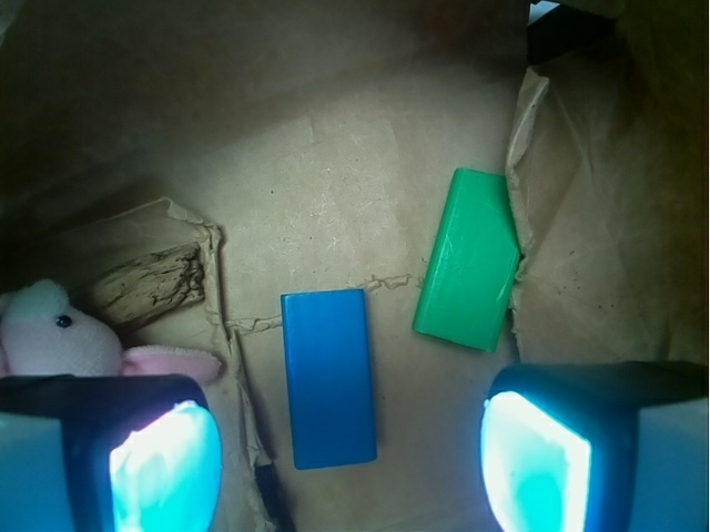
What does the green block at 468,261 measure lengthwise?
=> 2.4 inches
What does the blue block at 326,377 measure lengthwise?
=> 2.4 inches
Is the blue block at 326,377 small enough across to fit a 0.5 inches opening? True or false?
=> false
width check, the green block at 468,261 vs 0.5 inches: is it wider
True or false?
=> true
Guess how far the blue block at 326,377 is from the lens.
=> 5.0 inches
